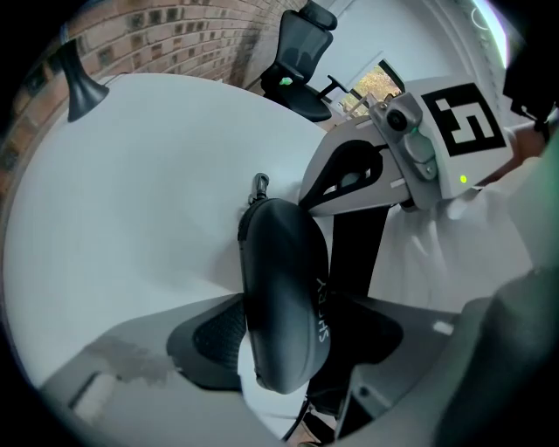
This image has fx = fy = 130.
Prompt: How far does point x=162, y=248 lie from the point of view of this shot (centimetres)? Just the number.
Response: 9.6

Prompt: How far does point x=224, y=194 lie from the point of view of this shot (centimetres)? Just the number.
Response: 13.1

Prompt: How far does point x=179, y=140 lie from the point of view of this shot (centimetres)? Just the number.
Response: 11.7

Prompt: How far does point x=323, y=199 lie from the point of view of this shot (centimetres)? Just the number.
Response: 12.4

Prompt: How far does point x=264, y=261 lie from the point of view of this shot (centimetres)? Just the number.
Response: 7.5

Prompt: How far does point x=171, y=183 lie from the point of view of this shot (centimetres)? Just the number.
Response: 10.8

